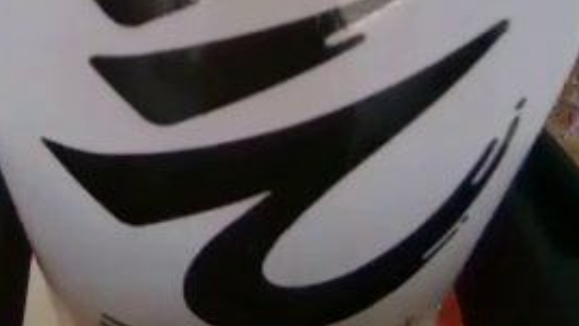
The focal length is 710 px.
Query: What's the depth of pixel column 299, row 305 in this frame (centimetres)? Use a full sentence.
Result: The camera sees pixel column 299, row 305 at a depth of 8.1 cm.
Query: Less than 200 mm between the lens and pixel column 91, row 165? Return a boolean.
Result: true
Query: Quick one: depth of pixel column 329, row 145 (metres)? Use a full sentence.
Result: The camera sees pixel column 329, row 145 at a depth of 0.068 m.
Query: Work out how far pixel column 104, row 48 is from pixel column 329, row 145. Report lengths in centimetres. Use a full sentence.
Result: The Euclidean distance from pixel column 104, row 48 to pixel column 329, row 145 measures 2.3 cm.
